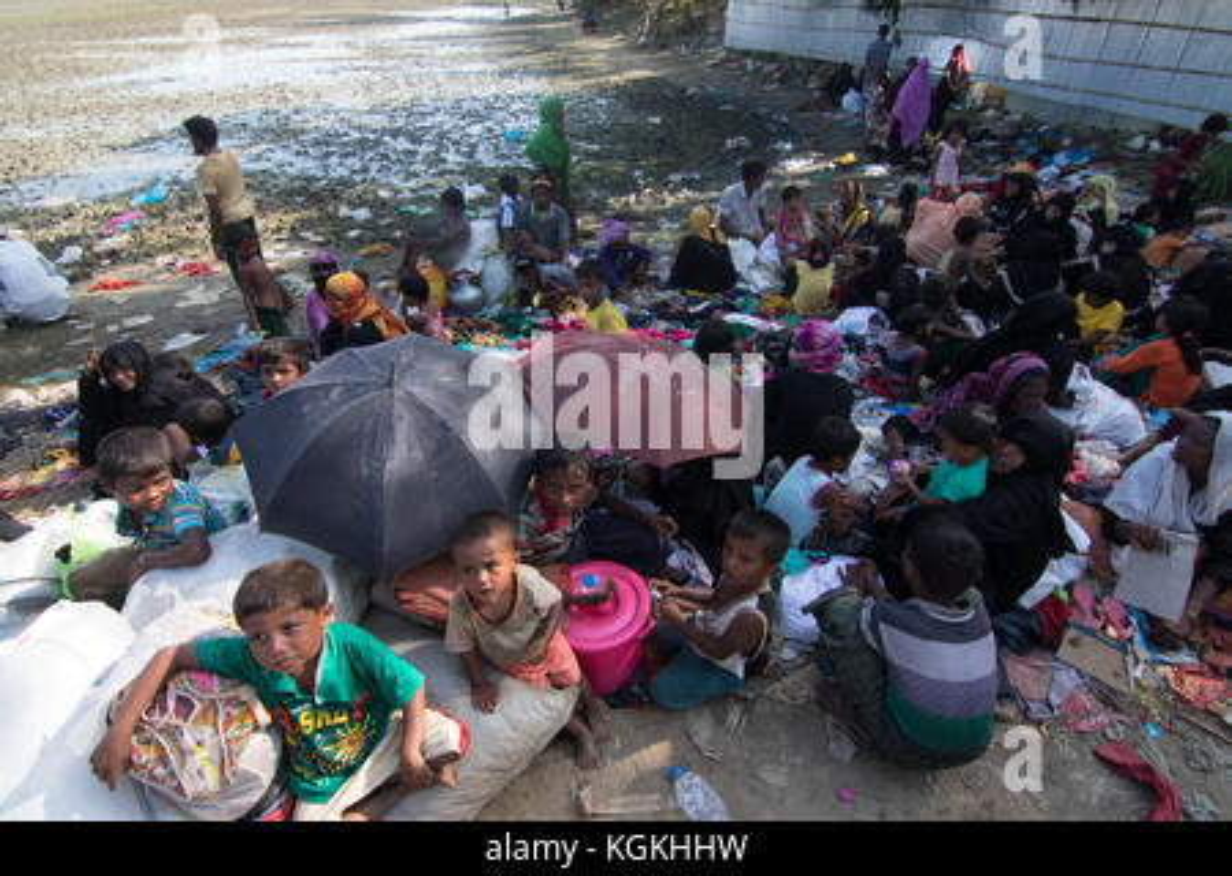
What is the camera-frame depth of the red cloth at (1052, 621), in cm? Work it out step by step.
Edge pixels: (1055, 592), (1055, 650)
Physical span across the view ≈ 27.0 cm
Span in the image = 650 - 592 = 58 px
Focal length ≈ 640 px
Depth = focal length × physical span / span in the image = 640 × 27.0 / 58 = 297.9 cm
